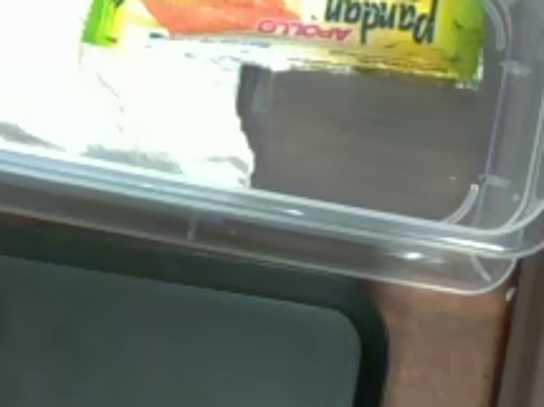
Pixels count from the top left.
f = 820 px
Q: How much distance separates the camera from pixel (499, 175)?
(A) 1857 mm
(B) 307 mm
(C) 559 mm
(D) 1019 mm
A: B
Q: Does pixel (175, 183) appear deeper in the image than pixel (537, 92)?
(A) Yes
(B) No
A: B
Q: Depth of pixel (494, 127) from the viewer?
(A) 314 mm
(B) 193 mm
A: A
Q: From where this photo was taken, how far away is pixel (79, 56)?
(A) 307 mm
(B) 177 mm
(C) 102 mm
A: A
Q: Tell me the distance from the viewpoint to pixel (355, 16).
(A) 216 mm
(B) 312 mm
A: B
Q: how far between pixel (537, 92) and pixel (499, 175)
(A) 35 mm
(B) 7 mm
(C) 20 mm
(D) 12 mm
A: A
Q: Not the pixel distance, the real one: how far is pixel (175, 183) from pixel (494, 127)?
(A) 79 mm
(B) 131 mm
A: B
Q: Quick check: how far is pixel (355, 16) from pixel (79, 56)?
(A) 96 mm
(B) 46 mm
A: A
